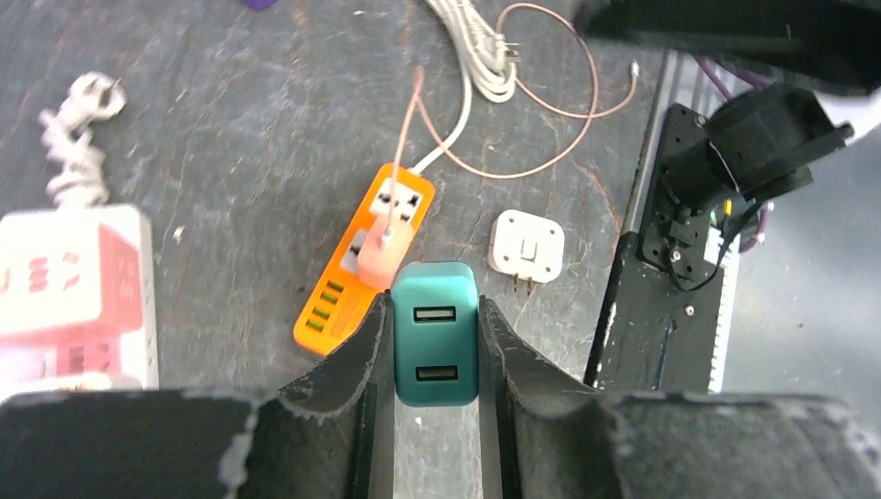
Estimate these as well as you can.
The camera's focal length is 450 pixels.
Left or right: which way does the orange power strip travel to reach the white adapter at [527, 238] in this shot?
Right.
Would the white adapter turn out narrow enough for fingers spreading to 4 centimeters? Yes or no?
No.
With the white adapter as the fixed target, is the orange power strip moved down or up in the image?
Up.
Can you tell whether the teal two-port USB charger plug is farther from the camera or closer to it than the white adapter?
Closer.
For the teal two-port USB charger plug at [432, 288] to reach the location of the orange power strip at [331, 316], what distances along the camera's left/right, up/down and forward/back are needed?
Left 7.9 centimeters, down 3.6 centimeters and forward 18.9 centimeters.
